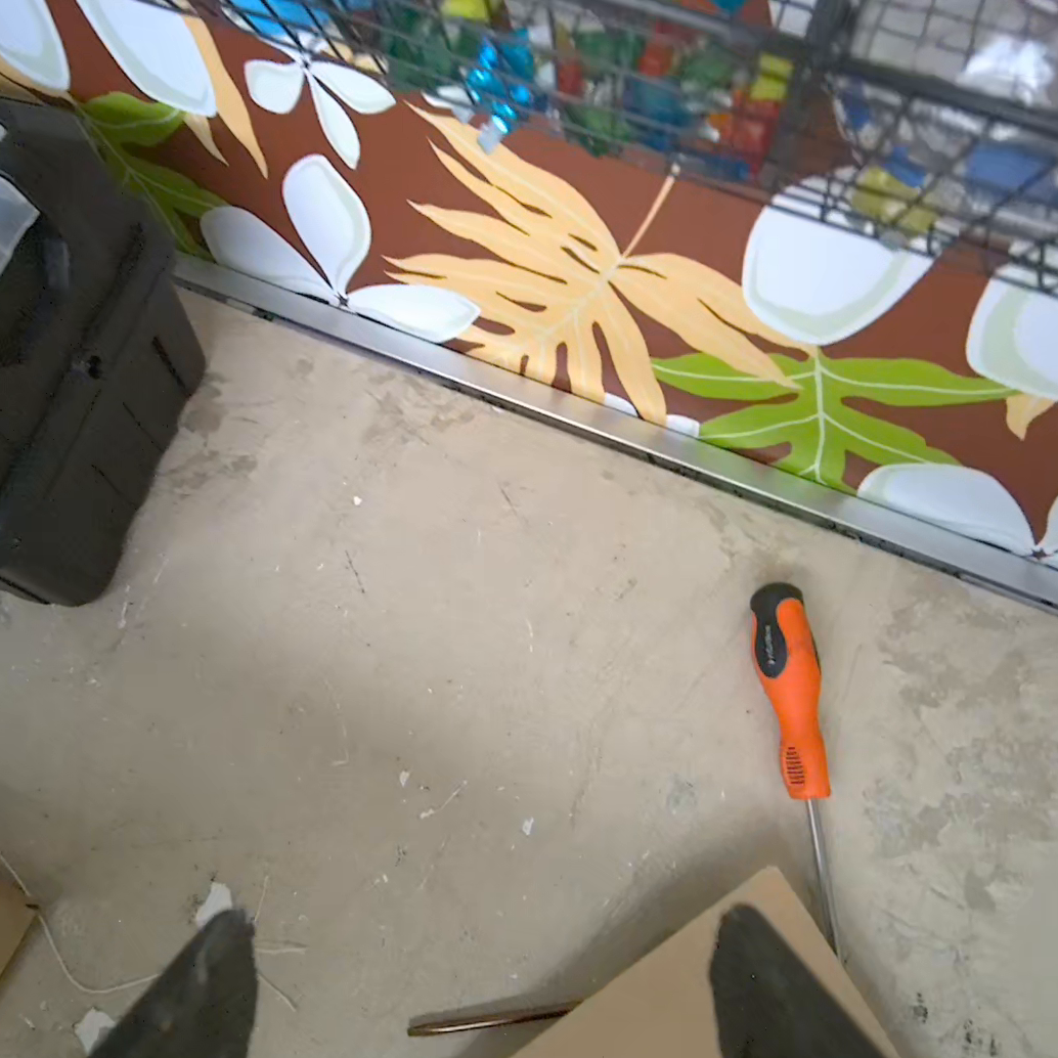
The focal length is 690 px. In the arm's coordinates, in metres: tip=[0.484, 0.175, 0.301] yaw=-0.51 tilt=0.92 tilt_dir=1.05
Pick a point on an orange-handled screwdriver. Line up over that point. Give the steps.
Orange-handled screwdriver: at (792, 704)
Spot straight below the gripper: (479, 923)
Error right in the picture: about 0.167 m
Error up in the picture: about 0.099 m
Picture right, in the arm's axes = (cos(yaw), sin(yaw)) = (cos(-0.51), sin(-0.51)) = (0.873, -0.488)
Picture up, in the arm's axes = (-sin(yaw), cos(yaw)) = (0.488, 0.873)
Move = error right * picture right + error up * picture up = 0.167 * (0.873, -0.488) + 0.099 * (0.488, 0.873) = (0.194, 0.005) m
Goal = tip + move = (0.484, 0.175) + (0.194, 0.005) = (0.678, 0.180) m
Length of the move = sqrt(0.194^2 + 0.005^2) = 0.194 m
Already lined up (within 0.02 m)? 0.194 >= 0.02, so no
